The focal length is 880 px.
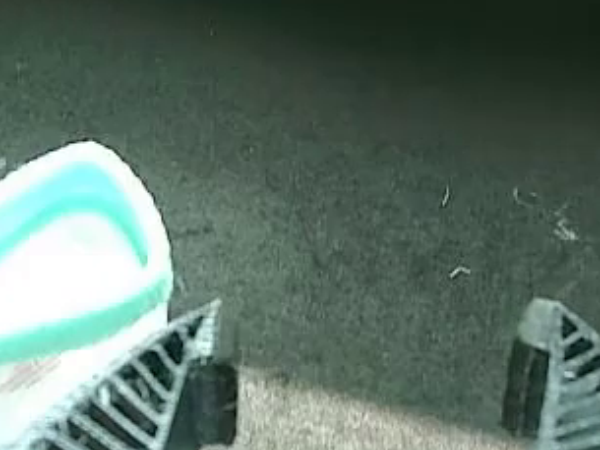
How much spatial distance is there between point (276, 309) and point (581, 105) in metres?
0.159

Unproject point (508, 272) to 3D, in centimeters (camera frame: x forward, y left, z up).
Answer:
(35.1, -8.3, -1.9)

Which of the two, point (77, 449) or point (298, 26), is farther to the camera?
point (298, 26)

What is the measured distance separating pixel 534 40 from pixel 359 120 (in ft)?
0.295

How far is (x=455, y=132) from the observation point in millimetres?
379

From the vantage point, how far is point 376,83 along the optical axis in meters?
0.392

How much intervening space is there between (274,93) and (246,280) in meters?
0.090

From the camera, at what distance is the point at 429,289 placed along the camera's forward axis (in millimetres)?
350

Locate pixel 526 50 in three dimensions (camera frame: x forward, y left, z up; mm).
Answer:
(396, -102, 79)

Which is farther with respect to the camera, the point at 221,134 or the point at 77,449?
the point at 221,134

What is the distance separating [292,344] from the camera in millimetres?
344

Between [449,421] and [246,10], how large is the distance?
209 millimetres

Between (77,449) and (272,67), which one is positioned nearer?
(77,449)

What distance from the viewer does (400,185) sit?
369mm

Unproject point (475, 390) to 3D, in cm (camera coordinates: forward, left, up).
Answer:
(33.3, -6.5, -6.2)

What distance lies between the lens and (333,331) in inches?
13.58

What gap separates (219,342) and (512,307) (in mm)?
244

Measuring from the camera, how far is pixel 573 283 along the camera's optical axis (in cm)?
34.8

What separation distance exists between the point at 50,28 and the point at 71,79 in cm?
3.2

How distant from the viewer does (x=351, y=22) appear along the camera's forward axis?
408mm

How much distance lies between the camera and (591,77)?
15.23 inches
